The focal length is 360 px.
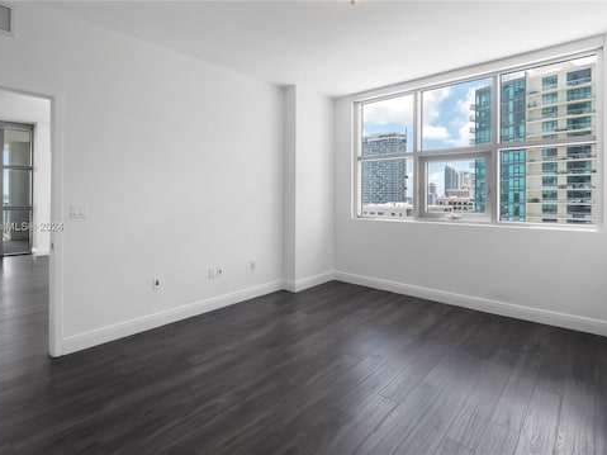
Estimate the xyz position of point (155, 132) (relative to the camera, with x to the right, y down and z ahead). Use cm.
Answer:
(-149, -96, 362)

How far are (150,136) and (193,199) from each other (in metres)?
0.80

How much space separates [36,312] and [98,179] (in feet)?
6.68

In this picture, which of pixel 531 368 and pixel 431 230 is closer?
pixel 531 368

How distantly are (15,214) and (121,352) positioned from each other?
7064 mm

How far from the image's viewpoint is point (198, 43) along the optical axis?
356 cm

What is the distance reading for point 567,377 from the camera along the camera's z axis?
262cm

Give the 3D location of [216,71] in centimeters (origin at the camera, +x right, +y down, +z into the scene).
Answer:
(-101, -180, 416)

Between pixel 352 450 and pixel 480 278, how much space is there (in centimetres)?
297

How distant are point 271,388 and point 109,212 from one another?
217cm

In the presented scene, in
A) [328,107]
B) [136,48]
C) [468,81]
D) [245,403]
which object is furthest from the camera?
[328,107]

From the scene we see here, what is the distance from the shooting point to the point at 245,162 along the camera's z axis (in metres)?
4.59

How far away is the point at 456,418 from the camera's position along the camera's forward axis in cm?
213

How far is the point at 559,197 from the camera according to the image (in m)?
3.73

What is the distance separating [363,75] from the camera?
445 cm

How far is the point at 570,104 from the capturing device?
12.0 ft

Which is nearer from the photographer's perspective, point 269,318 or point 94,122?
point 94,122

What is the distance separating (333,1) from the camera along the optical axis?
9.17ft

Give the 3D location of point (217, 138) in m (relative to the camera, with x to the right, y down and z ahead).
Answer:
(-1.01, -1.04, 4.23)

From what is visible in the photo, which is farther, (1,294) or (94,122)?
(1,294)

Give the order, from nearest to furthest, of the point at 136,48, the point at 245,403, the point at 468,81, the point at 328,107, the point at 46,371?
the point at 245,403 < the point at 46,371 < the point at 136,48 < the point at 468,81 < the point at 328,107

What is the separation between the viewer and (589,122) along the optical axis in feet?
11.6

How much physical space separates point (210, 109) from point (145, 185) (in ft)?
3.97
